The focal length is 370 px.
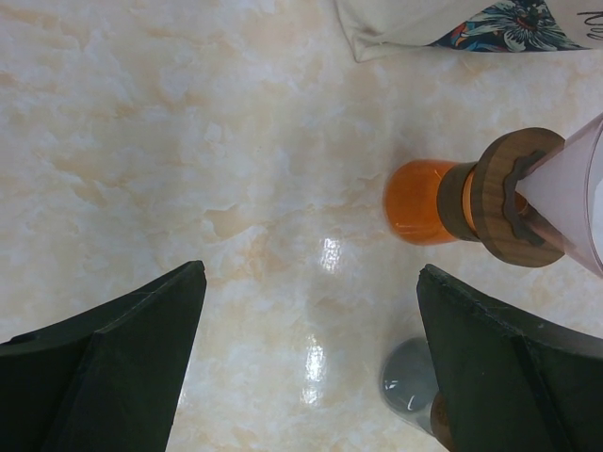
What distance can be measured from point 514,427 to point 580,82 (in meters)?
0.540

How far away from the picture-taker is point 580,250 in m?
0.186

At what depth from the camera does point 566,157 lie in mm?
195

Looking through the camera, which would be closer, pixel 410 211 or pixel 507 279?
pixel 410 211

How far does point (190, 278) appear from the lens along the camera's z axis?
0.133 m

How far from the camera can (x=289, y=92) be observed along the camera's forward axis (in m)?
0.345

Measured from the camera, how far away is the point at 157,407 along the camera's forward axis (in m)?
0.106

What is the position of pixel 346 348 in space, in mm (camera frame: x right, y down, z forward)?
(41, 124, 374)

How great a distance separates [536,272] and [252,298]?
13.82 inches

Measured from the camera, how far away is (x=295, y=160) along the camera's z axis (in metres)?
0.350

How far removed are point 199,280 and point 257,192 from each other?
0.202 m

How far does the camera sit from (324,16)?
13.90 inches

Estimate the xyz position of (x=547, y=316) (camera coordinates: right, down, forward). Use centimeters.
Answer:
(30.4, 11.4, 45.8)

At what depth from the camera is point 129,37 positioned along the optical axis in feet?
0.989

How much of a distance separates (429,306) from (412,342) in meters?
0.290

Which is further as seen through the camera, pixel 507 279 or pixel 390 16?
pixel 507 279

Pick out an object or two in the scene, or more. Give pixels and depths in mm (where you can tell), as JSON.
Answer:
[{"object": "orange beaker", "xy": [419, 201]}, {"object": "coffee filter", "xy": [575, 184], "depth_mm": 180}, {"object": "dark brown ring", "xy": [495, 198]}]

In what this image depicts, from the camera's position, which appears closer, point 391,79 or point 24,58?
point 24,58
